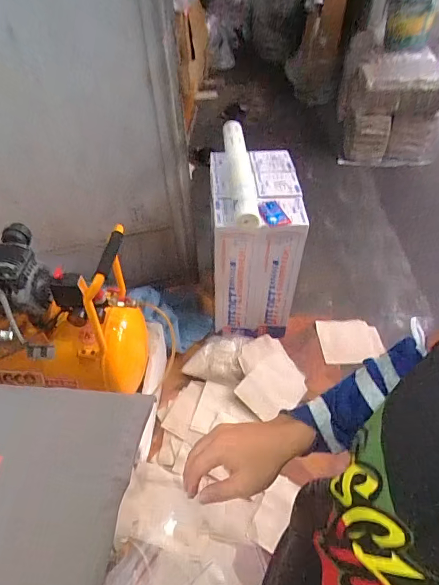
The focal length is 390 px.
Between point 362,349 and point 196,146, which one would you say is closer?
point 362,349

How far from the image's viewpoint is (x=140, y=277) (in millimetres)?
1793

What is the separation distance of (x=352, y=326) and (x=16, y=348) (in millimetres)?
1413

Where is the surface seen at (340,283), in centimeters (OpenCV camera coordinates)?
(66.2, -4.8, 211.0)

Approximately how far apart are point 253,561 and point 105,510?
0.93 meters

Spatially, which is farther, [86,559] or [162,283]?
[162,283]

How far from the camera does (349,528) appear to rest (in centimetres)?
28.3

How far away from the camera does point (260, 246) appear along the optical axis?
1.34m

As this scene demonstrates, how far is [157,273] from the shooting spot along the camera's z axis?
6.011 ft

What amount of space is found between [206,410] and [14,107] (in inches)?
47.58

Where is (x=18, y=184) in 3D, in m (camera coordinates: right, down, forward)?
(-0.704, -0.380, 1.355)

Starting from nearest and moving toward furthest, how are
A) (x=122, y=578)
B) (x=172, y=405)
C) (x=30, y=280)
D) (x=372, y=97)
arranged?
1. (x=30, y=280)
2. (x=122, y=578)
3. (x=172, y=405)
4. (x=372, y=97)

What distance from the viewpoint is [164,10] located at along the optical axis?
108.9 centimetres

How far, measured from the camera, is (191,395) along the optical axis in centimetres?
155.0

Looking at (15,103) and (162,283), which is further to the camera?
(162,283)

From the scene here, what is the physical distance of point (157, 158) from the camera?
4.634 feet

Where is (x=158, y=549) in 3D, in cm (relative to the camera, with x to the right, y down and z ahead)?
(-18.8, 79.4, 119.3)

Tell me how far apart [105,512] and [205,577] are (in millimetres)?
902

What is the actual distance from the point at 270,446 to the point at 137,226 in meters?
1.31

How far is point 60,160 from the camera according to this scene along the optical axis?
1.36 m

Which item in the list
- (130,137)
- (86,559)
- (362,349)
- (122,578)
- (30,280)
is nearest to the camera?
(86,559)

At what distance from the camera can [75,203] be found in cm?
145.9

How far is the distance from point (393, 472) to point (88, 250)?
1.53 m
